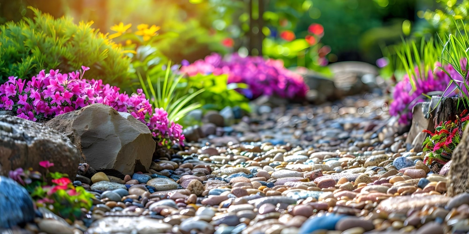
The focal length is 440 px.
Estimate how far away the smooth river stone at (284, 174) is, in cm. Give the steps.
Opposite edges: (270, 176), (303, 173)
Actual size: about 23.4 cm
Size in the image = sqrt((303 - 270)^2 + (176 - 173)^2) = 33 px
Depth = focal length * actual size / size in the image = 440 * 23.4 / 33 = 312.0 cm
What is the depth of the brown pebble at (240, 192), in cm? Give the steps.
Opposite edges: (231, 193), (246, 189)
Actual size: about 9.1 cm
Size in the image = sqrt((246 - 231)^2 + (193 - 189)^2) = 16 px
Depth = focal length * actual size / size in the image = 440 * 9.1 / 16 = 250.2 cm
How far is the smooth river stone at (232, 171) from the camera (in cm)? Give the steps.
Opposite edges: (211, 173), (250, 170)
Actual size: about 29.1 cm
Size in the image = sqrt((250 - 211)^2 + (173 - 170)^2) = 39 px
Depth = focal length * actual size / size in the image = 440 * 29.1 / 39 = 328.3 cm
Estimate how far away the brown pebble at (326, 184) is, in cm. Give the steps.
Opposite edges: (316, 185), (335, 182)
Actual size: about 12.3 cm
Size in the image = sqrt((335 - 316)^2 + (185 - 182)^2) = 19 px
Depth = focal length * actual size / size in the image = 440 * 12.3 / 19 = 284.8 cm
